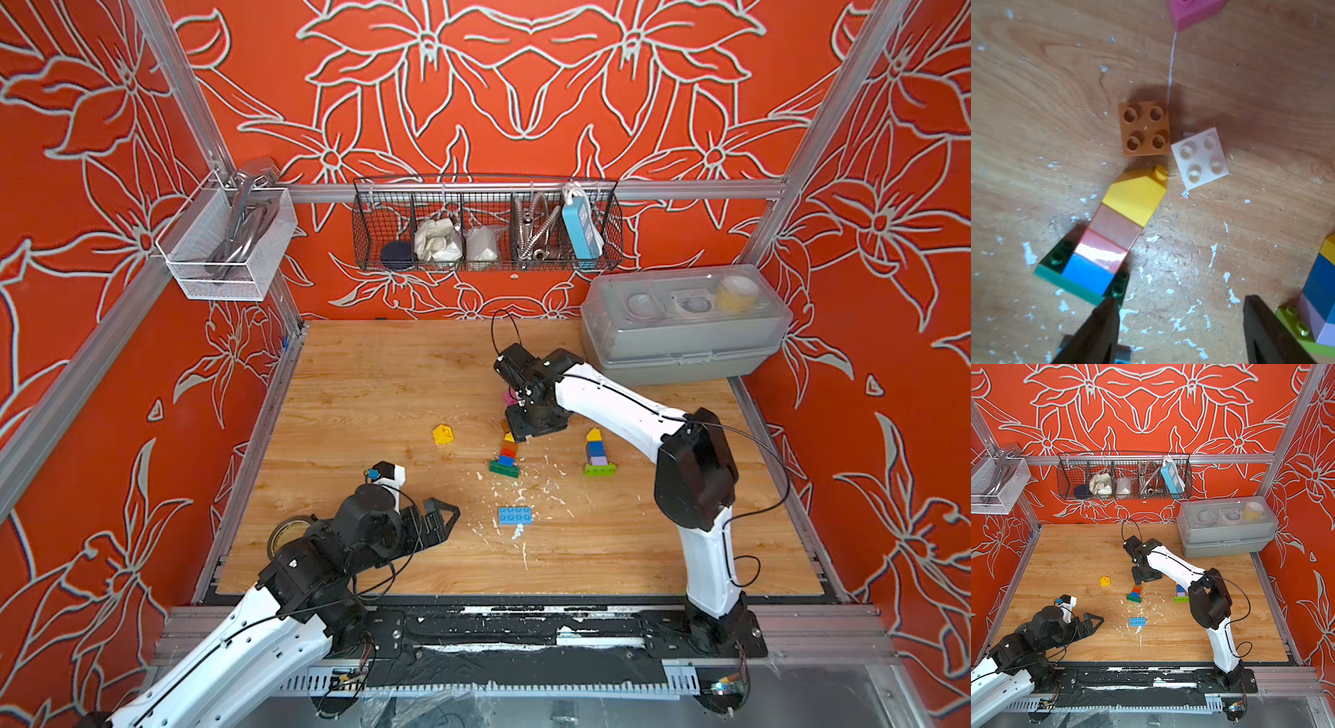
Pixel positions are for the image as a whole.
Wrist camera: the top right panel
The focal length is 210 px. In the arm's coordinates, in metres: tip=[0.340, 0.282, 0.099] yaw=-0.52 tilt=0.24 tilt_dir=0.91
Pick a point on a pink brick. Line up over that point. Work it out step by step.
Pink brick: pixel (1193, 14)
Spot straight below the gripper: (1178, 227)
Error right in the picture ≈ 0.008 m
Error up in the picture ≈ 0.136 m
Picture right, in the arm's axes = (cos(yaw), sin(yaw)) = (cos(-0.52), sin(-0.52)) = (0.868, -0.497)
Picture up, in the arm's axes = (-sin(yaw), cos(yaw)) = (0.497, 0.868)
Move = error right × picture right + error up × picture up = 0.008 × (0.868, -0.497) + 0.136 × (0.497, 0.868) = (0.075, 0.114) m
New position = tip + move = (0.340, 0.282) + (0.075, 0.114) = (0.415, 0.396) m
Distance to move = √(0.075² + 0.114²) = 0.136 m
Lined up already (within 0.02 m)? 0.136 ≥ 0.02, so no
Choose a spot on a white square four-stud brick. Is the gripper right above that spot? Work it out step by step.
White square four-stud brick: pixel (1200, 157)
Spot straight below the gripper: (1178, 227)
Error right in the picture ≈ 0.014 m
Error up in the picture ≈ 0.056 m
Picture right, in the arm's axes = (cos(yaw), sin(yaw)) = (cos(-0.52), sin(-0.52)) = (0.868, -0.497)
Picture up, in the arm's axes = (-sin(yaw), cos(yaw)) = (0.497, 0.868)
Move = error right × picture right + error up × picture up = 0.014 × (0.868, -0.497) + 0.056 × (0.497, 0.868) = (0.040, 0.042) m
New position = tip + move = (0.340, 0.282) + (0.040, 0.042) = (0.380, 0.324) m
Distance to move = √(0.040² + 0.042²) = 0.058 m
Lined up (within 0.02 m)? 0.058 ≥ 0.02, so no
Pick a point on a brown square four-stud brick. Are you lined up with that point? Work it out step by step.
Brown square four-stud brick: pixel (1144, 129)
Spot straight below the gripper: (1178, 227)
Error right in the picture ≈ -0.023 m
Error up in the picture ≈ 0.074 m
Picture right, in the arm's axes = (cos(yaw), sin(yaw)) = (cos(-0.52), sin(-0.52)) = (0.868, -0.497)
Picture up, in the arm's axes = (-sin(yaw), cos(yaw)) = (0.497, 0.868)
Move = error right × picture right + error up × picture up = -0.023 × (0.868, -0.497) + 0.074 × (0.497, 0.868) = (0.017, 0.076) m
New position = tip + move = (0.340, 0.282) + (0.017, 0.076) = (0.357, 0.358) m
Distance to move = √(0.017² + 0.076²) = 0.078 m
Lined up (within 0.02 m)? 0.078 ≥ 0.02, so no
